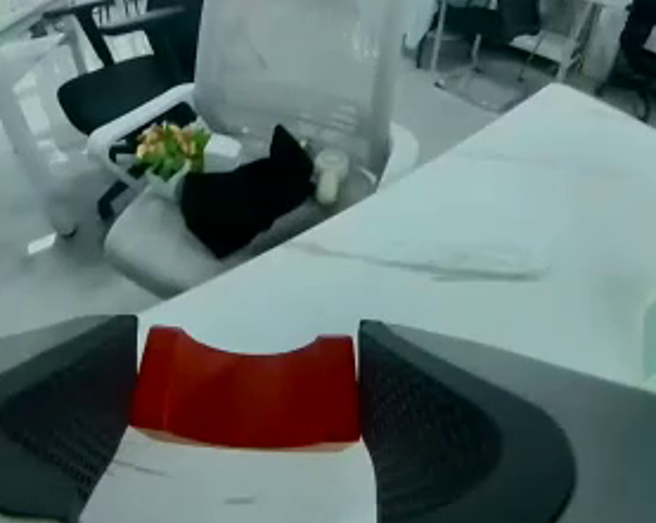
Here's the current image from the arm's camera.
- Would you say point column 233, row 311 is behind point column 311, row 76, depth-wise, from the camera's view?
(A) No (B) Yes
- A
- What distance separates point column 261, row 465 from the camera?
(A) 169 mm (B) 99 mm (C) 58 mm (D) 288 mm
- A
- Please report the distance between the lens and point column 304, row 323.
(A) 101 mm (B) 208 mm (C) 49 mm
- B
